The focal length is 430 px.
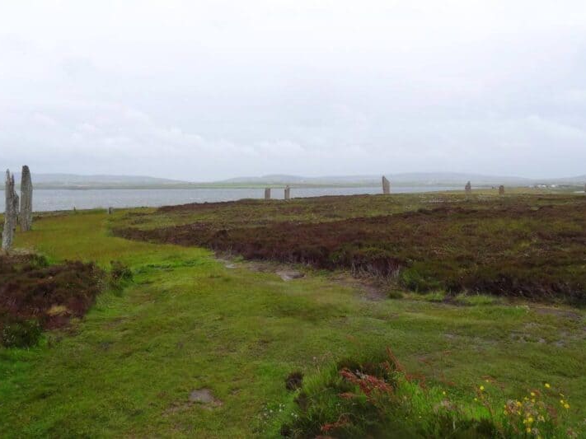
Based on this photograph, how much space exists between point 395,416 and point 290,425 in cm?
122

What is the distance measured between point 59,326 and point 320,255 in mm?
8843

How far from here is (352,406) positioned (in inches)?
190

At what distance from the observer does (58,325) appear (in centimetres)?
927

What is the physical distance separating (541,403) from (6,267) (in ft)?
50.6

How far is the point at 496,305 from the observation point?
31.9ft

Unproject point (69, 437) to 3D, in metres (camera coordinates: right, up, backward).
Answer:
(-2.71, -2.65, -5.24)

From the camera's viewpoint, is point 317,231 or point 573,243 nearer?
point 573,243

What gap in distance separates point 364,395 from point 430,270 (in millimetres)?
7975

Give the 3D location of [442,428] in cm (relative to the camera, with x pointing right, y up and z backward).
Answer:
(144, -202, -417)

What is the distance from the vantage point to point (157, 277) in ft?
46.8

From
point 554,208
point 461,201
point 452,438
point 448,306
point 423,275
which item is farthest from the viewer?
point 461,201

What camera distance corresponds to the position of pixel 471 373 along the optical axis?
245 inches

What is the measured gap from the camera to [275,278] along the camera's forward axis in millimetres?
13570

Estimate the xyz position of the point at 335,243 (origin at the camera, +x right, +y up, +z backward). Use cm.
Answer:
(162, -93, -1669)

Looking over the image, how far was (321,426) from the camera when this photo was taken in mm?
4648

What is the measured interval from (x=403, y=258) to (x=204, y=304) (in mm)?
6509

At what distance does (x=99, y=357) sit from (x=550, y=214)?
2397 centimetres

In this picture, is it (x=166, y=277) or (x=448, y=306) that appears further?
(x=166, y=277)

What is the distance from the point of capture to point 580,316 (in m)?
8.84

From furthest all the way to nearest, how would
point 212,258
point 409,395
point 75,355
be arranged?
point 212,258 > point 75,355 > point 409,395

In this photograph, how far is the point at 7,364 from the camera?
7207mm

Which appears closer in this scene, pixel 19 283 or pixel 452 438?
pixel 452 438
